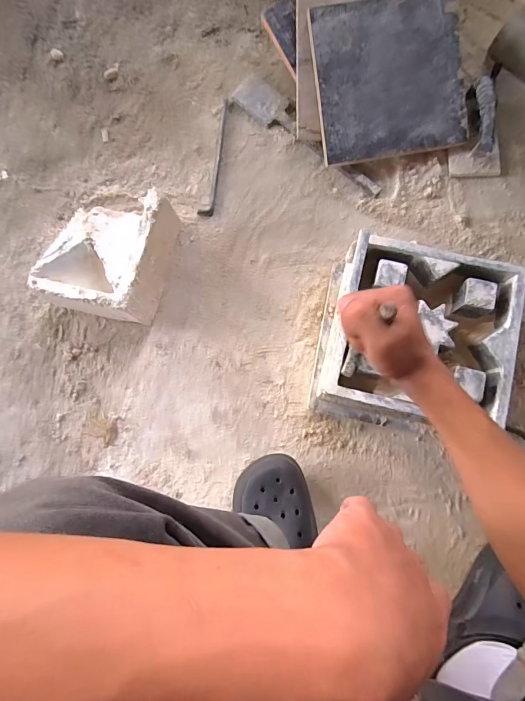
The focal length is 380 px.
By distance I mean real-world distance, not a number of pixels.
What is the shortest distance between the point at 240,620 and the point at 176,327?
54.6 cm

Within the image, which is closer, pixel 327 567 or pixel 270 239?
pixel 327 567

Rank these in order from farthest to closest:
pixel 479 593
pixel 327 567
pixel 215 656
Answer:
1. pixel 479 593
2. pixel 327 567
3. pixel 215 656

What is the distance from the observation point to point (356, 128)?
651 mm

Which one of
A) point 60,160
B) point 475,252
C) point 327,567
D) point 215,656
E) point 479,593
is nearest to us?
point 215,656

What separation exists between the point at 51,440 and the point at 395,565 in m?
0.615

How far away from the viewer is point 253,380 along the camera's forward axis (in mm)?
632

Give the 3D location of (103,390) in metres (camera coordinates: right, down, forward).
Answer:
(-0.266, 0.067, 0.641)

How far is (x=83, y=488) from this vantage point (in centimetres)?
23.2

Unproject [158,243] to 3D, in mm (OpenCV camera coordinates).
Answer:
(-167, -171, 611)

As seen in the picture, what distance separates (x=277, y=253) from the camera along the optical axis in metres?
0.668

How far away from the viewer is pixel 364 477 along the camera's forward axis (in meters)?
0.600

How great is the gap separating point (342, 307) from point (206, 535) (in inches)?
9.02

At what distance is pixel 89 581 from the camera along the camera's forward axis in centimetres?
13.7

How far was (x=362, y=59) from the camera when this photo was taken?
2.086ft

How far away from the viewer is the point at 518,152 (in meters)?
0.679

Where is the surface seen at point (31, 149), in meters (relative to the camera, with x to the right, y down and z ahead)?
(-0.442, -0.383, 0.731)

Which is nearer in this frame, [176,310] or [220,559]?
[220,559]

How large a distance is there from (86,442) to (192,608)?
1.830ft

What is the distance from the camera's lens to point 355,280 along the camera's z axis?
0.517 metres

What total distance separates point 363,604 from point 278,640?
0.118 feet

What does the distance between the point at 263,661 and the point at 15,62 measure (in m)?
1.046
